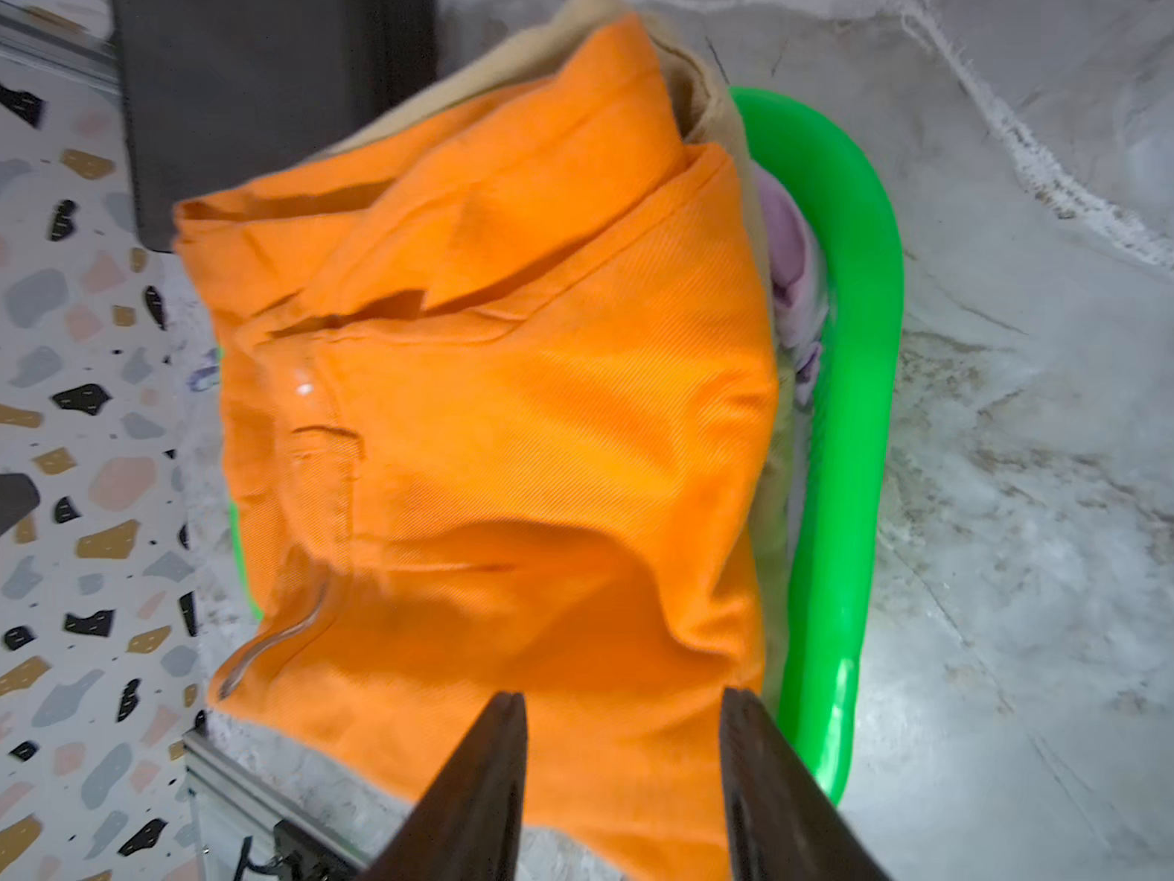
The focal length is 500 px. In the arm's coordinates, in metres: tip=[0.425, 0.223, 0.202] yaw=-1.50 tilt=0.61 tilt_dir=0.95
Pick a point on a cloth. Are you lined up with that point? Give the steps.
Cloth: at (484, 296)
Going straight down, the gripper lands at: (739, 584)
Offset right in the picture ≈ -0.073 m
Offset up in the picture ≈ 0.084 m
Picture right, in the arm's axes = (cos(yaw), sin(yaw)) = (cos(-1.50), sin(-1.50)) = (0.071, -0.997)
Picture up, in the arm's axes = (-sin(yaw), cos(yaw)) = (0.997, 0.071)
Move = offset right * picture right + offset up * picture up = -0.073 * (0.071, -0.997) + 0.084 * (0.997, 0.071) = (0.079, 0.079) m
New position = tip + move = (0.425, 0.223) + (0.079, 0.079) = (0.504, 0.302) m
Length of the move = sqrt(0.079^2 + 0.079^2) = 0.112 m
Lined up (within 0.02 m)? 0.112 >= 0.02, so no
